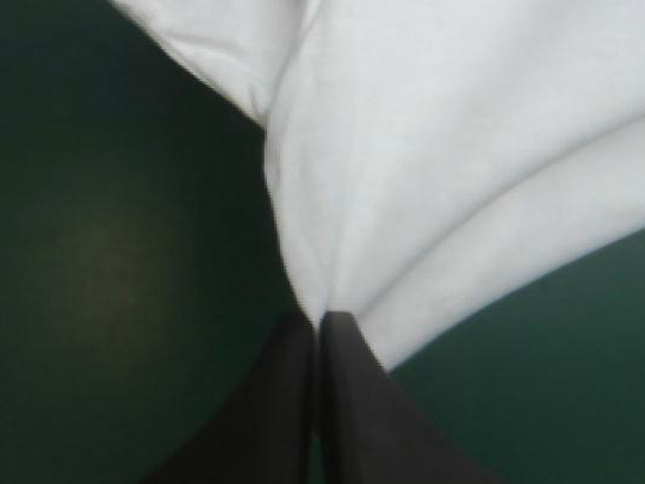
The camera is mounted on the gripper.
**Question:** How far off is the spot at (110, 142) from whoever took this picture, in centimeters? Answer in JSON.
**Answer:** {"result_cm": 20.8}

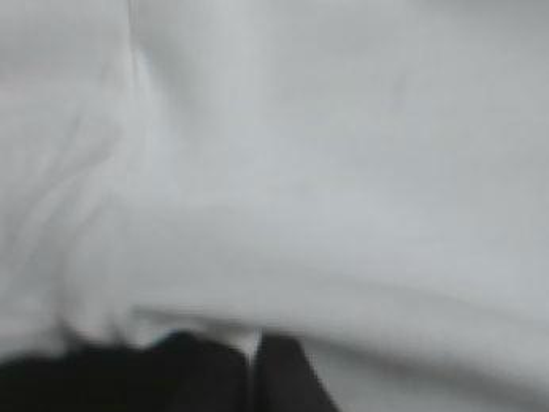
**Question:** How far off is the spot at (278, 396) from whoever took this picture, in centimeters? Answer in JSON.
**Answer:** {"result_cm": 9.7}

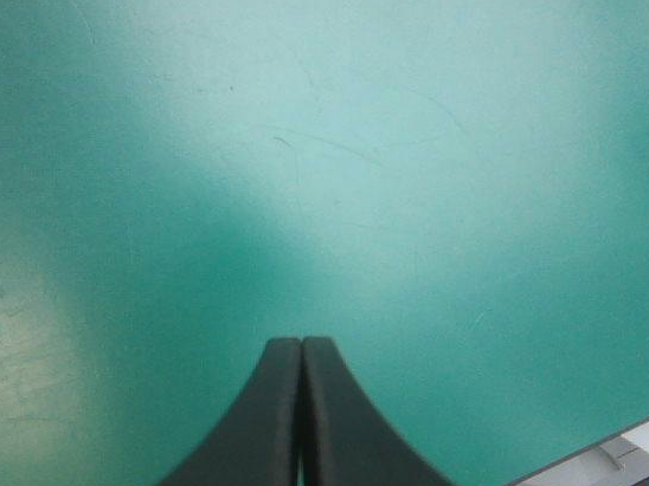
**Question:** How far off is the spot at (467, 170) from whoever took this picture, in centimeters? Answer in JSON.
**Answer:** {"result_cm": 26.9}

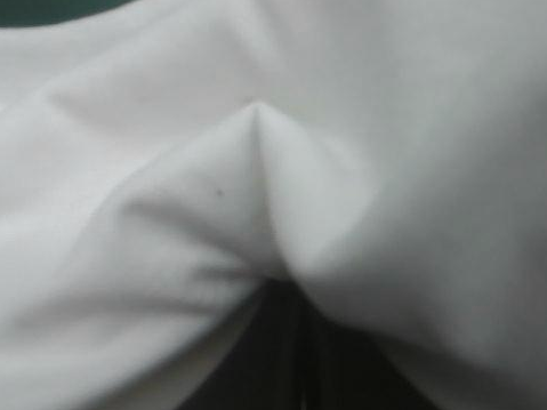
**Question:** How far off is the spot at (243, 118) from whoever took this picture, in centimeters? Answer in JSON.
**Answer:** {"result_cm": 11.7}

